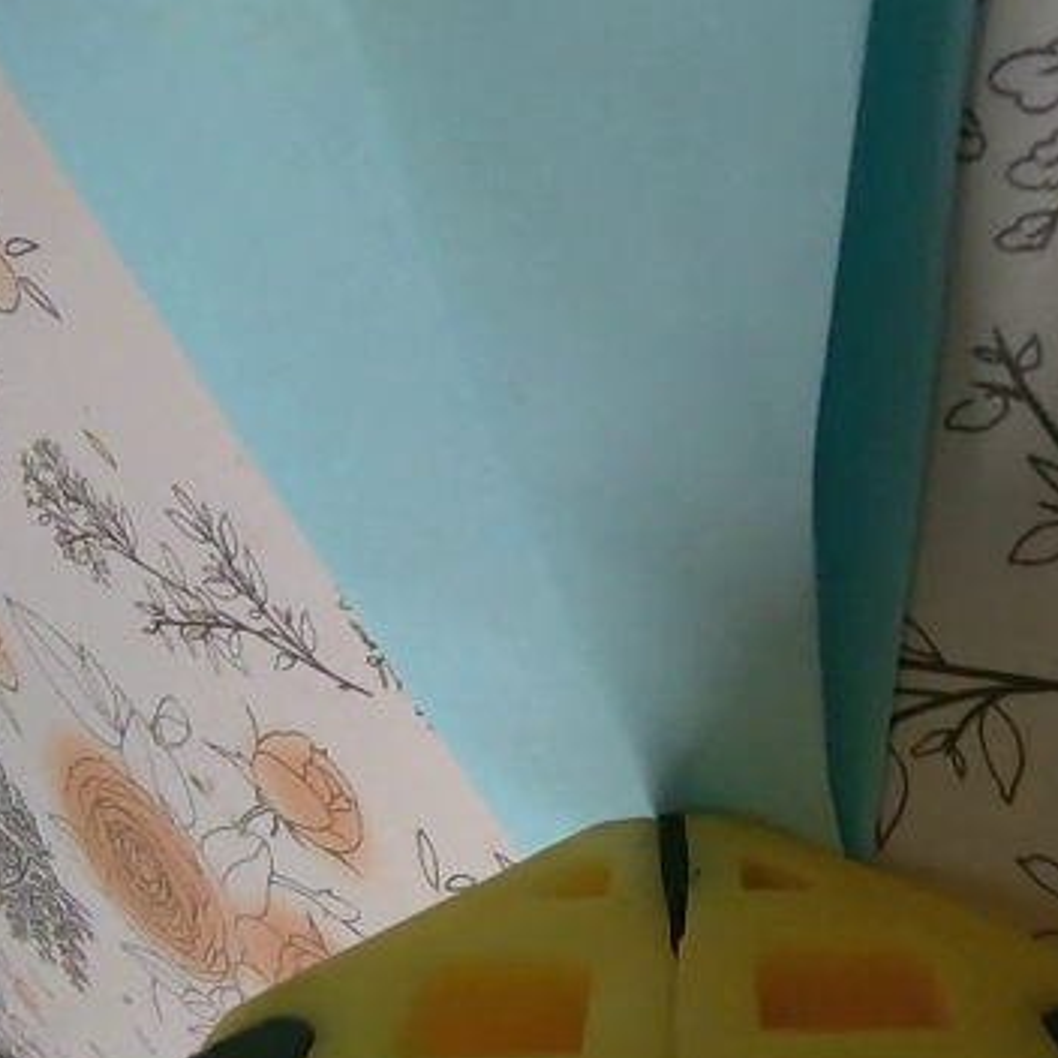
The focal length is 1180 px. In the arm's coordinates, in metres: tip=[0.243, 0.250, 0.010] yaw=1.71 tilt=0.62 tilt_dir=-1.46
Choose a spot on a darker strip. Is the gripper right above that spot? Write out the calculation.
Darker strip: at (879, 461)
Going straight down, the gripper lands at: (692, 858)
Error right in the image ≈ 0.016 m
Error up in the image ≈ 0.040 m
Image right, in the arm's axes = (cos(yaw), sin(yaw)) = (cos(1.71), sin(1.71)) = (-0.139, 0.990)
Image up, in the arm's axes = (-sin(yaw), cos(yaw)) = (-0.990, -0.139)
Move = error right × image right + error up × image up = 0.016 × (-0.139, 0.990) + 0.040 × (-0.990, -0.139) = (-0.042, 0.010) m
Target = tip + move = (0.243, 0.250) + (-0.042, 0.010) = (0.201, 0.260) m
Distance to move = √((-0.042)² + 0.010²) = 0.043 m
Lined up (within 0.02 m)? 0.043 ≥ 0.02, so no
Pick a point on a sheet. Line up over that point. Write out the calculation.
Sheet: at (593, 250)
Going straight down, the gripper lands at: (692, 858)
Error right in the image ≈ -0.004 m
Error up in the image ≈ 0.051 m
Image right, in the arm's axes = (cos(yaw), sin(yaw)) = (cos(1.71), sin(1.71)) = (-0.139, 0.990)
Image up, in the arm's axes = (-sin(yaw), cos(yaw)) = (-0.990, -0.139)
Move = error right × image right + error up × image up = -0.004 × (-0.139, 0.990) + 0.051 × (-0.990, -0.139) = (-0.050, -0.011) m
Target = tip + move = (0.243, 0.250) + (-0.050, -0.011) = (0.193, 0.239) m
Distance to move = √((-0.050)² + (-0.011)²) = 0.051 m
Lined up already (within 0.02 m)? 0.051 ≥ 0.02, so no
